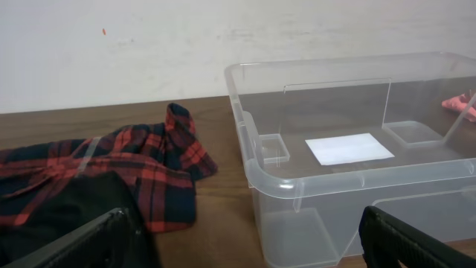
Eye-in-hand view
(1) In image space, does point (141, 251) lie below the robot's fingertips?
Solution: Yes.
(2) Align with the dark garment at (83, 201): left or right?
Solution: Left, that's it.
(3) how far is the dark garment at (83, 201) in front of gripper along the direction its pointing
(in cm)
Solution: Close to 11.9cm.
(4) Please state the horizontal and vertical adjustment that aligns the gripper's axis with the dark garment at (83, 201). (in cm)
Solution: Move 16.0cm to the left and 9.7cm down.
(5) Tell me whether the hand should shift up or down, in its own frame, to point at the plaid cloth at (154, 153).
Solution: Go down.
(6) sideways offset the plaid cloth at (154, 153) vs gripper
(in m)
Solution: From here, 0.119m to the left.
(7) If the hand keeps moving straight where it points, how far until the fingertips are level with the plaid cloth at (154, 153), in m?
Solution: Roughly 0.218m ahead of the tips.
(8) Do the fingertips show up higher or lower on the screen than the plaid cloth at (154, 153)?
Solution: In the picture, the fingertips appear lower than the plaid cloth at (154, 153).
